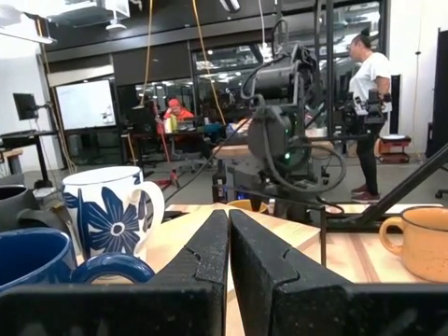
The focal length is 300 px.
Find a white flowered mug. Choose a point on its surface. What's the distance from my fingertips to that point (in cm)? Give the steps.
Where the fingertips would meet: pixel (226, 223), depth ≈ 11.0 cm
White flowered mug: pixel (104, 190), depth ≈ 26.7 cm
Forward = object depth − fingertip depth = 26.7 − 11.0 = 15.7 cm
Right of the fingertips ≈ -9.4 cm
Down from the fingertips ≈ -0.1 cm
Distance = √(forward² + right² + down²) = √(15.7² + (-9.4)² + (-0.1)²) = 18.3 cm
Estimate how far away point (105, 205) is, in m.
0.27
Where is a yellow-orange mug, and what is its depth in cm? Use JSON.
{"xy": [437, 251], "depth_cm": 47.8}
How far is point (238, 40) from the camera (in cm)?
480.7
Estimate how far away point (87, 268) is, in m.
0.18
